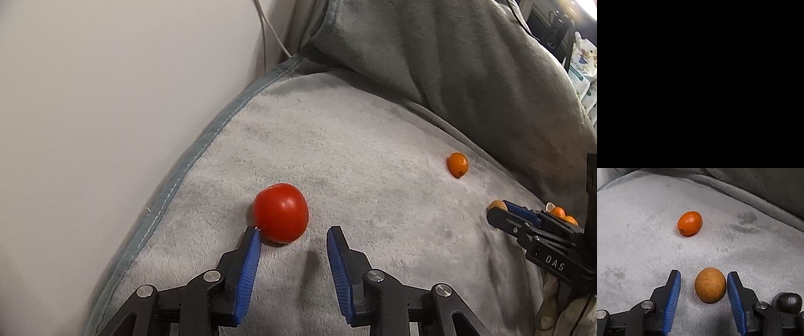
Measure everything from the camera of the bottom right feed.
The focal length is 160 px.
sensor-to-small orange fruit at (690, 223) distance = 16 cm
sensor-to-pixel (745, 279) distance = 13 cm
sensor-to-round brown fruit at (710, 285) distance = 12 cm
sensor-to-dark fruit at (788, 302) distance = 10 cm
sensor-to-pixel (795, 244) distance = 14 cm
